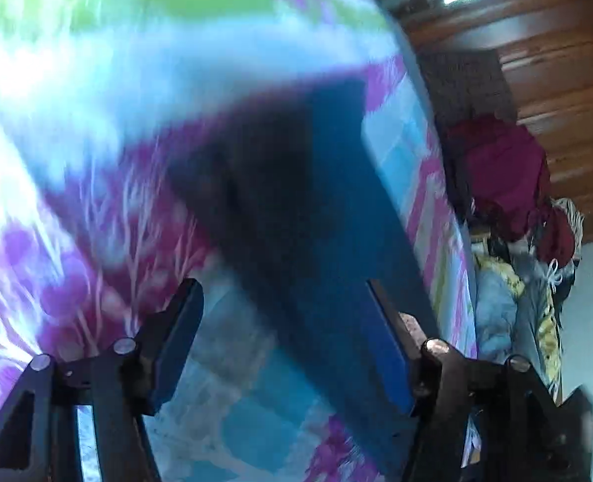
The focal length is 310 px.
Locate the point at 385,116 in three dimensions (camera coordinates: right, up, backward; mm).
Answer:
(121, 164, -374)

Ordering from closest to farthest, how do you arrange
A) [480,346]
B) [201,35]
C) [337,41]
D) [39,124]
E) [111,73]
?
[39,124], [111,73], [201,35], [337,41], [480,346]

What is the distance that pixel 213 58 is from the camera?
14.0cm

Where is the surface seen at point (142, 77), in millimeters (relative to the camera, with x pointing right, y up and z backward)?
(-65, 69, -105)

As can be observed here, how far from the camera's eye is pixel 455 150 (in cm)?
79.5

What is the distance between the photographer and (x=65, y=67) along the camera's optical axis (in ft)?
0.24

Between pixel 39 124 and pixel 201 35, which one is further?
pixel 201 35

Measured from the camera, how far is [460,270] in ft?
2.40

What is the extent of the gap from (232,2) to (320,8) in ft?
0.59

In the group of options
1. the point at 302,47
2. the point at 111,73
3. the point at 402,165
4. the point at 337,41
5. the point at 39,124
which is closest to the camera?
the point at 39,124

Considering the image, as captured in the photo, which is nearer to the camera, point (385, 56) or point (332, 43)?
point (332, 43)

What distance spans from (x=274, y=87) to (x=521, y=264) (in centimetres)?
162.5

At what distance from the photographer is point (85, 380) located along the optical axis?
6.0cm

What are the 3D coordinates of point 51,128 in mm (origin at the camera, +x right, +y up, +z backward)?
(-81, 36, -73)

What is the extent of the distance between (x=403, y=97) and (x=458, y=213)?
1.386 feet

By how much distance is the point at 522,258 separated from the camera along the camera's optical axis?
1290mm

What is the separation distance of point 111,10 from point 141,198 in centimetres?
8.9

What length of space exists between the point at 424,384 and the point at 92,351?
104 millimetres

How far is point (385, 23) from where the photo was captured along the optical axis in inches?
23.58

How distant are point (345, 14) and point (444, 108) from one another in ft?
4.02

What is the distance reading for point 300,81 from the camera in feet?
0.69

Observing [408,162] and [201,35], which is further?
[408,162]

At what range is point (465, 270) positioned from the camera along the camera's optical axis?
31.87 inches
